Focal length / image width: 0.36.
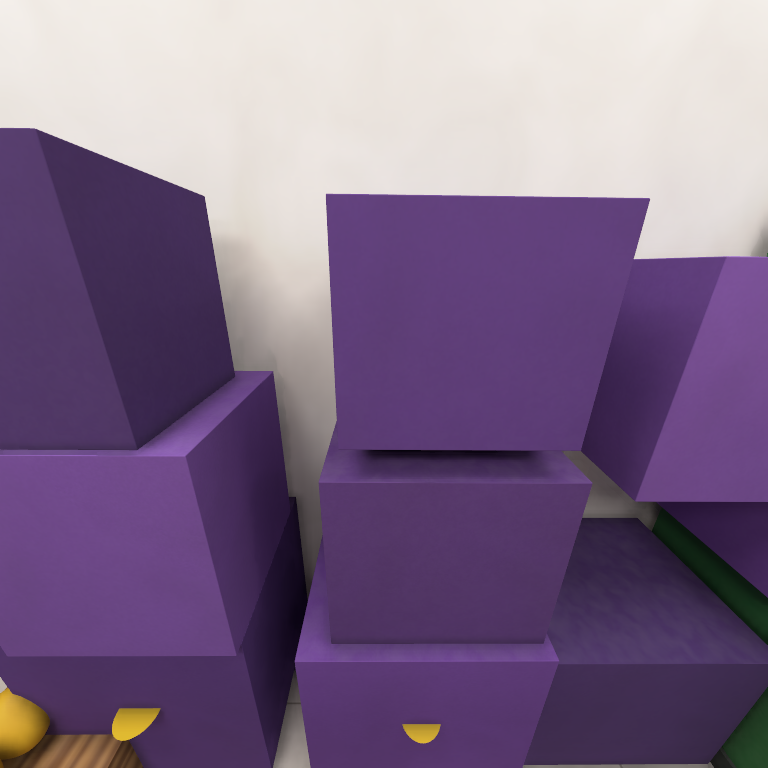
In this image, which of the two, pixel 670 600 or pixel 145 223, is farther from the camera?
pixel 670 600

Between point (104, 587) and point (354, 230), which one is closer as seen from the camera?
point (354, 230)

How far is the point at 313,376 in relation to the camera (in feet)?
3.35

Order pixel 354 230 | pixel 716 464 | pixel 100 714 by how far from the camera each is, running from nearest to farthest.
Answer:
pixel 354 230 → pixel 716 464 → pixel 100 714

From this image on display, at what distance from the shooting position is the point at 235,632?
70.0 centimetres

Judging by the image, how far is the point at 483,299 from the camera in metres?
0.46

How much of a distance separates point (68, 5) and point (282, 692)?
6.479 feet

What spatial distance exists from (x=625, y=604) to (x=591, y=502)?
364 millimetres

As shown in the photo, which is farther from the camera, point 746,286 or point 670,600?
point 670,600

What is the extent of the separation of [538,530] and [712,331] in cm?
46.8

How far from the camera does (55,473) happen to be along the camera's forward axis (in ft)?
1.73

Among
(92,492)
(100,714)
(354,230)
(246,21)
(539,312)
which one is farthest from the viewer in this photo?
(100,714)

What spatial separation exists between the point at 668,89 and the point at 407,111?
2.120 feet

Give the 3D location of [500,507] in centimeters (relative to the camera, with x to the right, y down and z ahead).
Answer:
(22.8, 24.2, 60.3)

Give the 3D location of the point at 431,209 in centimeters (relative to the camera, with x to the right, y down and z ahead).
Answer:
(6.5, -23.8, 42.0)

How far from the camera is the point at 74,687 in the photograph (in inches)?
30.99

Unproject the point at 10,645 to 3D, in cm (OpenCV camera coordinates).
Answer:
(-83.3, 58.3, 68.7)

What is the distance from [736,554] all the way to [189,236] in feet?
5.21

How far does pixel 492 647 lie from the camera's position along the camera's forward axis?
746 millimetres

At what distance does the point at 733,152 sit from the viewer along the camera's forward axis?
810 mm

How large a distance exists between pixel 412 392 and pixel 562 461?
0.38 meters

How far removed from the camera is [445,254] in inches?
17.32

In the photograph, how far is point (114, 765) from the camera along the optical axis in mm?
832
